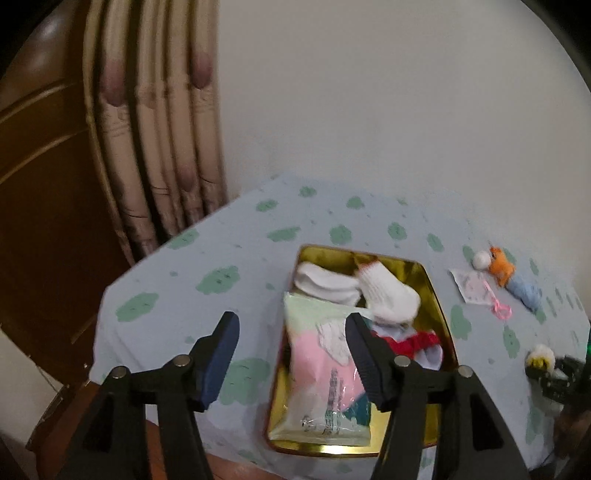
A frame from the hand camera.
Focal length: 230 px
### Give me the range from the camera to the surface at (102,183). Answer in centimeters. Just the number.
41.7

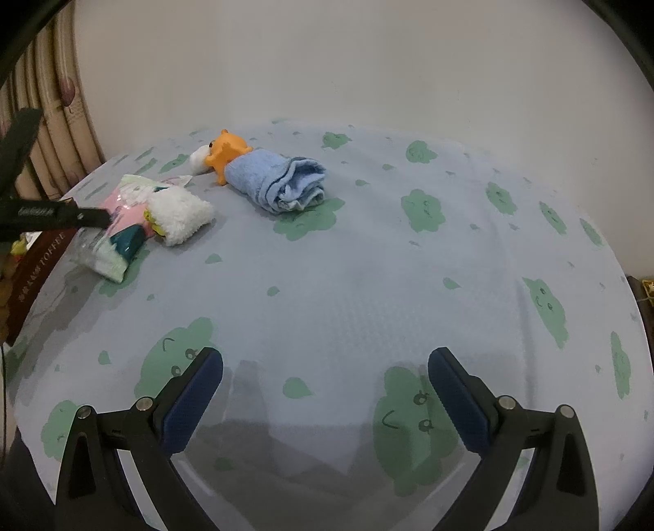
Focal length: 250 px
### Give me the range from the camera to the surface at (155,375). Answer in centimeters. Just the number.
11.5

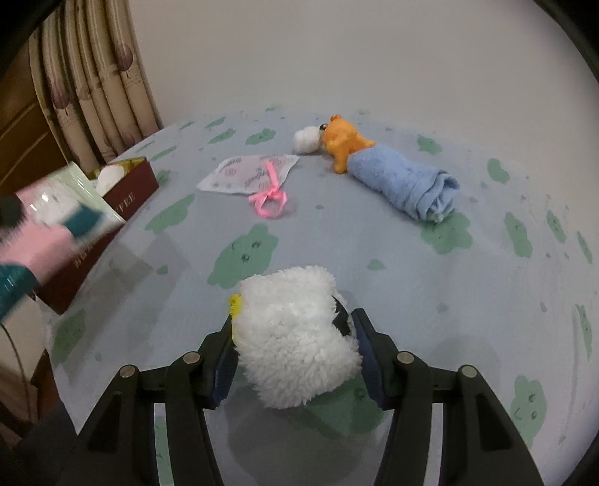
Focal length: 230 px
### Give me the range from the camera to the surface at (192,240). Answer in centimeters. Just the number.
19.6

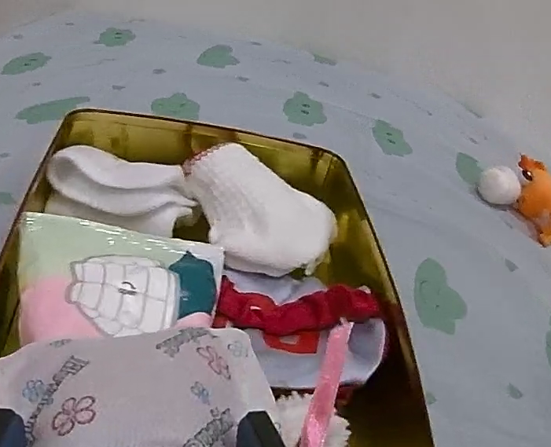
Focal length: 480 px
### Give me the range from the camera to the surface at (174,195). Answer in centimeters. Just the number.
24.7

